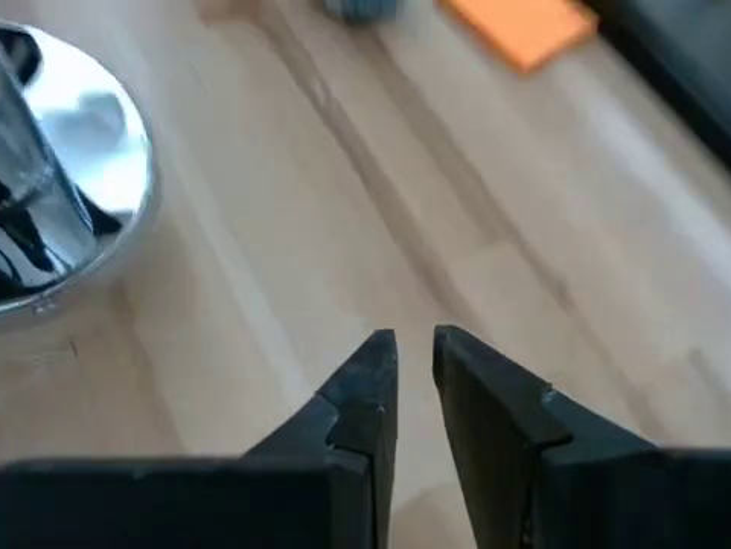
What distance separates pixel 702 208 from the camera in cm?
25.0

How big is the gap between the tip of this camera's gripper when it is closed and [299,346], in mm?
88

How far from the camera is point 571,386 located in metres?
0.20

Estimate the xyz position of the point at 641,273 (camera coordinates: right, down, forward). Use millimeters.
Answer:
(127, 0, 226)

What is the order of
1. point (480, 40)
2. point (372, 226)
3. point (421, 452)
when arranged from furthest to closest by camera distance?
point (480, 40)
point (372, 226)
point (421, 452)

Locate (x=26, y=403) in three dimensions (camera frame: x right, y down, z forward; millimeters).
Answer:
(-113, 43, 167)

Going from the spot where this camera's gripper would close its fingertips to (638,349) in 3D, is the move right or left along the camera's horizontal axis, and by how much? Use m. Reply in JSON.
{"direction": "right", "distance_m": 0.103}

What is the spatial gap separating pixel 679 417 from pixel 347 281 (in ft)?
0.47

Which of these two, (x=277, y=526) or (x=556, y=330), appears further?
(x=556, y=330)

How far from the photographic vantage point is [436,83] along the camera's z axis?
26.1cm

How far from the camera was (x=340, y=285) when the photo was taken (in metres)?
0.20

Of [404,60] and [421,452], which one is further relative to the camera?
[404,60]

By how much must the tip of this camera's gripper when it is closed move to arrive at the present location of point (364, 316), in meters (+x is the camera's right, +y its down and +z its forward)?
(-0.013, -0.002, 0.089)

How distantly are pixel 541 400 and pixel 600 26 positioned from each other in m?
0.30

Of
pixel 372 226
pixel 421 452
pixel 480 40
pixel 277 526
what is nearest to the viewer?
pixel 277 526

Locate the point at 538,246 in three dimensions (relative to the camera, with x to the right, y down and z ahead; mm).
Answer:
(79, -13, 225)

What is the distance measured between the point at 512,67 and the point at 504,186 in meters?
0.08

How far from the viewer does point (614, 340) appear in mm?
207

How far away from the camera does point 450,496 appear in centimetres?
16.9

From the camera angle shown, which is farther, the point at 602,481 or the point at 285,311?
the point at 285,311

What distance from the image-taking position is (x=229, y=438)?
170 millimetres

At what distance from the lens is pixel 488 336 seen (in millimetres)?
201

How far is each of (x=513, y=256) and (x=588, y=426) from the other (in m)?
0.16

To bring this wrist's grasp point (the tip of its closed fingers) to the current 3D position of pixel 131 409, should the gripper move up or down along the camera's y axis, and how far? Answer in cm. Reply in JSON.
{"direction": "down", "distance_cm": 2.7}

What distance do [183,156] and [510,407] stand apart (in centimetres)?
19.5

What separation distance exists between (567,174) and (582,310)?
0.07 metres

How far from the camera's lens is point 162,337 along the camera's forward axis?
0.602 feet
